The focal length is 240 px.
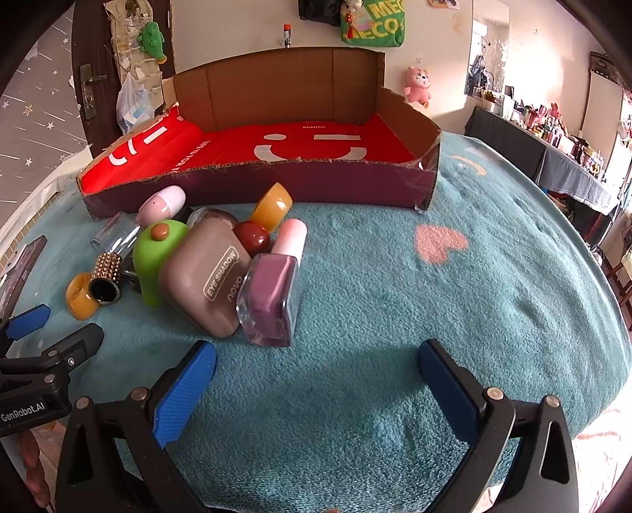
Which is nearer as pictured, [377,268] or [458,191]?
[377,268]

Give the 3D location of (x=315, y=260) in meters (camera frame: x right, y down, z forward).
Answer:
(-0.001, -0.009, 0.149)

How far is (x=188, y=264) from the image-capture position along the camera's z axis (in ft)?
0.294

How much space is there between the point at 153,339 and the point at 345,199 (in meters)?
0.167

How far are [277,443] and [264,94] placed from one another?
1.433 feet

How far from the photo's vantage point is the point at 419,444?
7.8 centimetres

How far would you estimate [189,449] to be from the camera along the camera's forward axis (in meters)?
0.074

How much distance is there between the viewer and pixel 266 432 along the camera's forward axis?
0.084 m

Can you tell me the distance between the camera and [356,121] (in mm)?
342

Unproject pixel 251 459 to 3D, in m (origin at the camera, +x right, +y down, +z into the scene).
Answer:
(-0.027, 0.076, 0.075)

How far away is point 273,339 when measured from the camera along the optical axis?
10.6 centimetres

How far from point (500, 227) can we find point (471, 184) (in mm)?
81

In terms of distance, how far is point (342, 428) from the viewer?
3.36 inches

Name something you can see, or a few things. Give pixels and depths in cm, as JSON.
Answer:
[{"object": "cardboard box", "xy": [313, 179], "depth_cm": 16.4}, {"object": "teal blanket", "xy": [435, 316], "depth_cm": 12.0}]

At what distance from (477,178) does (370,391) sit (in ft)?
0.955

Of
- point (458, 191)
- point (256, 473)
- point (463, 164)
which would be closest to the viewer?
point (256, 473)

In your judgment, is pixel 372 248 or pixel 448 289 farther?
pixel 372 248

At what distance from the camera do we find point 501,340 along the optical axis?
0.348 feet
